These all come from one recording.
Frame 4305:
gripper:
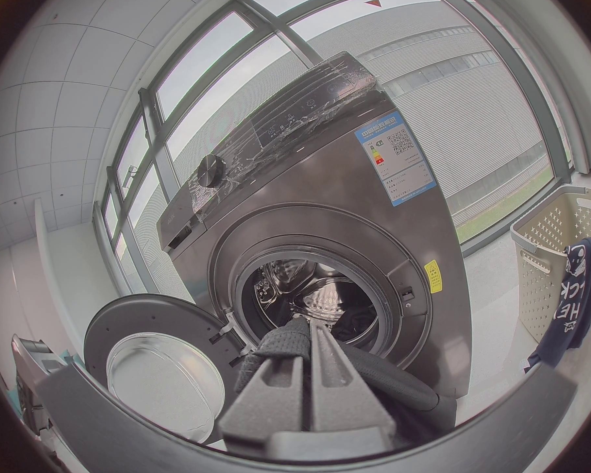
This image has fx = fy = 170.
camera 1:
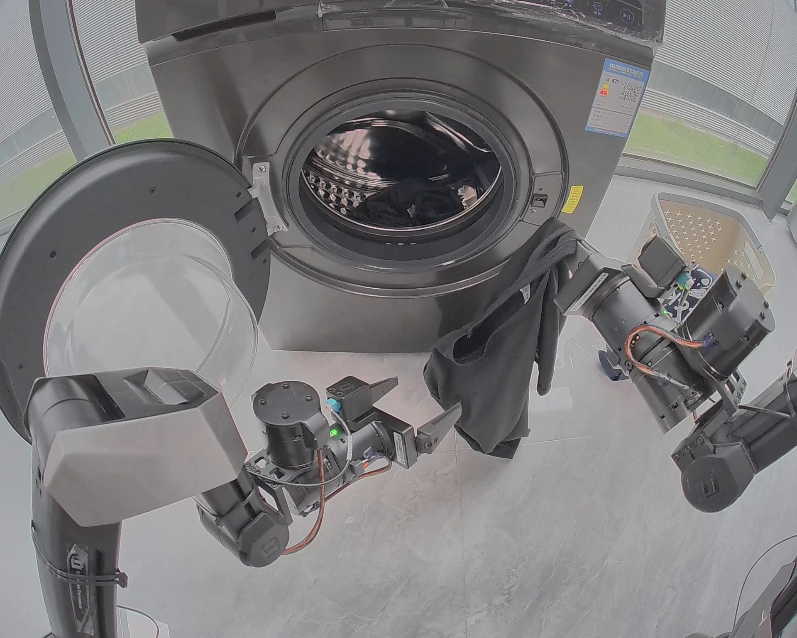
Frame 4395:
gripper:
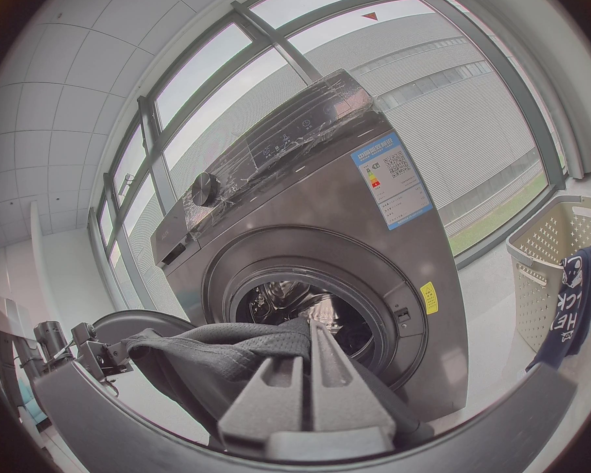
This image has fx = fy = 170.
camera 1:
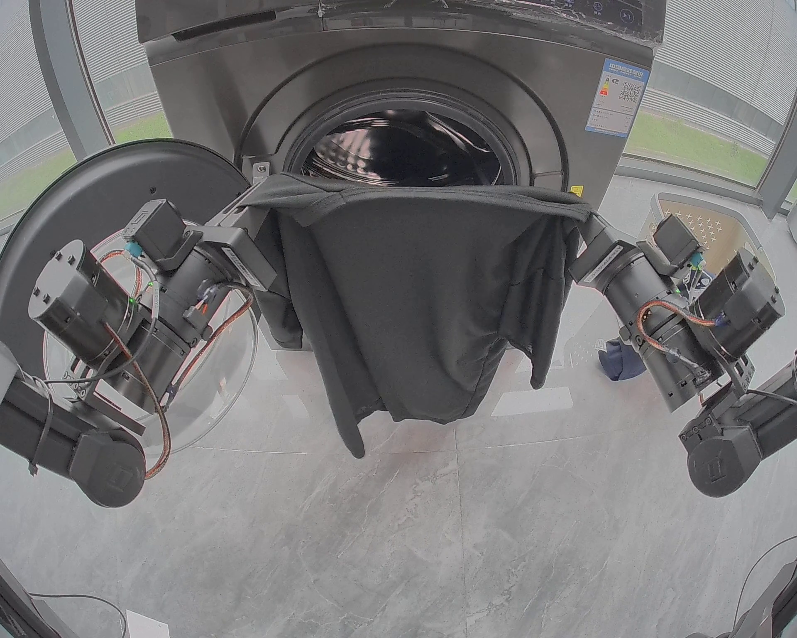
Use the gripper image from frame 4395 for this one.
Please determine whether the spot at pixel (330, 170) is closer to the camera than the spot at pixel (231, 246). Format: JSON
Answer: {"value": true}
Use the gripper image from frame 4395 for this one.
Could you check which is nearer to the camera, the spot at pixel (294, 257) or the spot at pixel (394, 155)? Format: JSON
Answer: {"value": "spot at pixel (394, 155)"}
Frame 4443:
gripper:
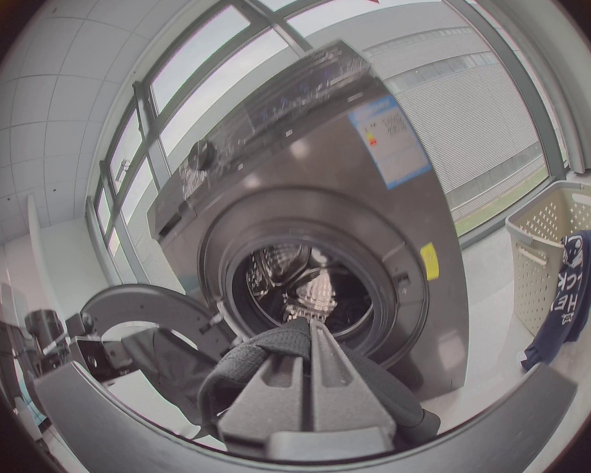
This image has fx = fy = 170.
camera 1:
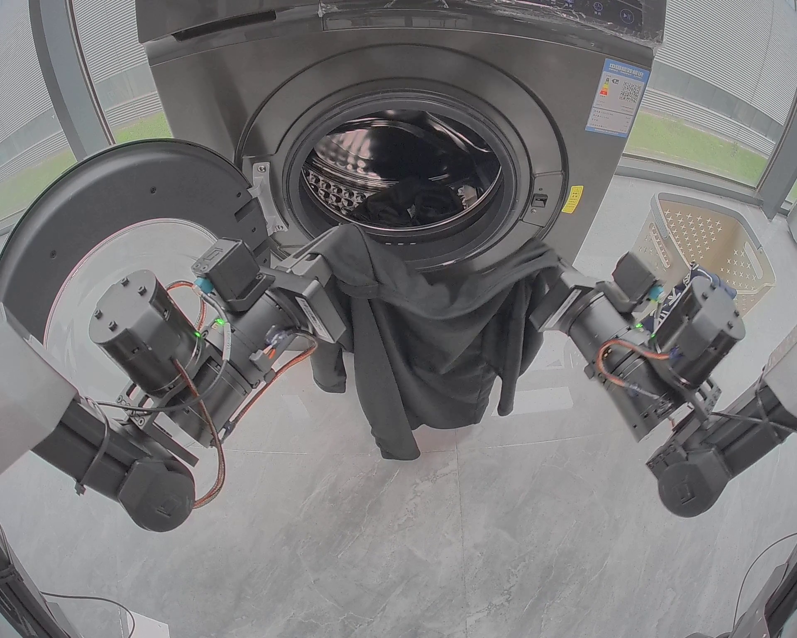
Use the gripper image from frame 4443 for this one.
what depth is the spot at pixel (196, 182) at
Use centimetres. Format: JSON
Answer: {"value_cm": 27.6}
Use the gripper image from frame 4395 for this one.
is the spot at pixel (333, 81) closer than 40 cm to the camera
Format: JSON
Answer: {"value": true}
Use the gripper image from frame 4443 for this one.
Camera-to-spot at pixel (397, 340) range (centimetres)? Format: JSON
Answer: {"value_cm": 25.8}
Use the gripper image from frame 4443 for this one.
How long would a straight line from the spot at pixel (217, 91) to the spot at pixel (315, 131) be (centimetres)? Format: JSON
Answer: {"value_cm": 142.7}
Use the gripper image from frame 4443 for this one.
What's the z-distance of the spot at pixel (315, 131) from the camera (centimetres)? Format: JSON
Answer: {"value_cm": 20.0}
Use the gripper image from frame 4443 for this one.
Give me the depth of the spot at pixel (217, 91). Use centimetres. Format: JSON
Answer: {"value_cm": 100.3}
